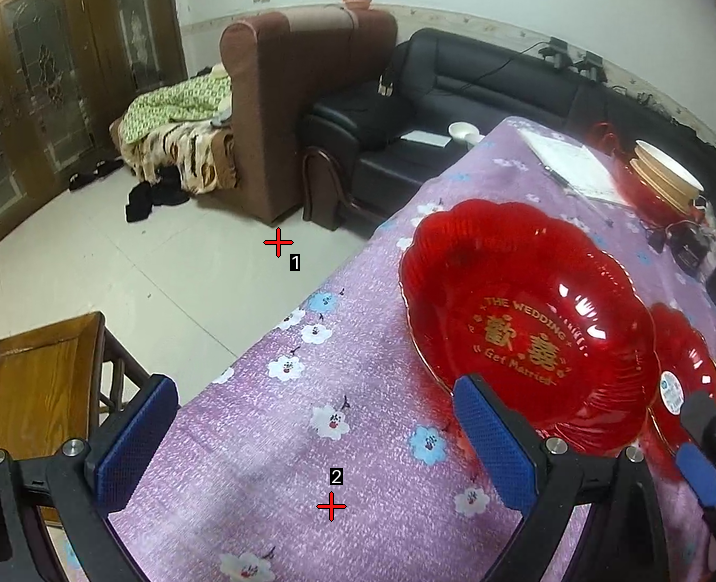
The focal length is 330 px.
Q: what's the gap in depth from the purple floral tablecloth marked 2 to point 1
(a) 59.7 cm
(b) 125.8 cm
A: b
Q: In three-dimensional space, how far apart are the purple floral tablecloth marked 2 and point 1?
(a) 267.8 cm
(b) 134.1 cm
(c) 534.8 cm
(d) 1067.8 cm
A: b
